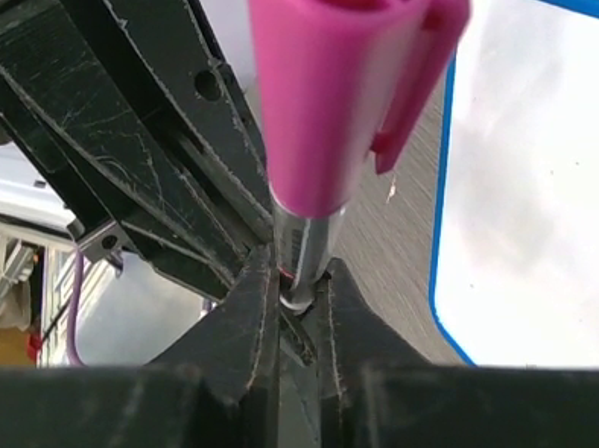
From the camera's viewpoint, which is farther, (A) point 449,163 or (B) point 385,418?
(A) point 449,163

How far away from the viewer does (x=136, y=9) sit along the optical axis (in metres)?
0.153

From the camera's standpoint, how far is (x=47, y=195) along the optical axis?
0.462m

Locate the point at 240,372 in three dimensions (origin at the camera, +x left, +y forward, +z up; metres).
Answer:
(0.007, 0.076, -0.019)

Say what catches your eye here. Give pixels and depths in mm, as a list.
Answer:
- pink cap [341, 28]: 47 mm

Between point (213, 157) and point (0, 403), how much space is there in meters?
0.136

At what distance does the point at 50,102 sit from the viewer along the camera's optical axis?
14.8 cm

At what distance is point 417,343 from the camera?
402 millimetres

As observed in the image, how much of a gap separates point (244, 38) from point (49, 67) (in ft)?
2.088

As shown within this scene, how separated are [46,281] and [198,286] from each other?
99.3 centimetres

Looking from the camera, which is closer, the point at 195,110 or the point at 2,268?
the point at 195,110

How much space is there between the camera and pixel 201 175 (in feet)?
0.563

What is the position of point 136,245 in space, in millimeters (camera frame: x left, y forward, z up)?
(56, 207, -7)

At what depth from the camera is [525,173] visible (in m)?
0.249

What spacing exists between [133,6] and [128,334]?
665mm

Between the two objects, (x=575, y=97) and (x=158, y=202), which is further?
(x=575, y=97)

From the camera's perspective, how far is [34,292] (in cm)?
136.2

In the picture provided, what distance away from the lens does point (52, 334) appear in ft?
3.192
